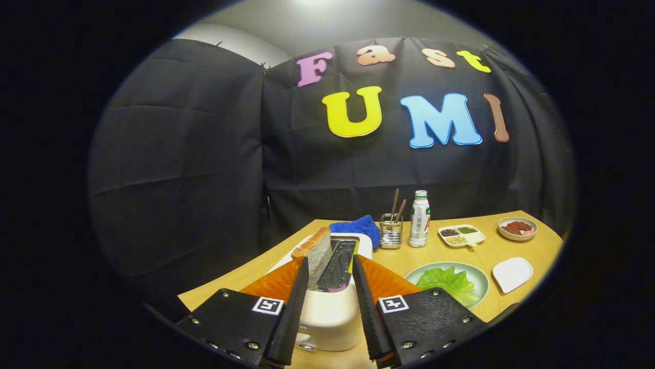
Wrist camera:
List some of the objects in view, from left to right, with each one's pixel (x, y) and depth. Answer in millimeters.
yellow letter U: [339, 123]; 765 mm
blue cloth: [365, 225]; 558 mm
white bottle: [420, 211]; 445 mm

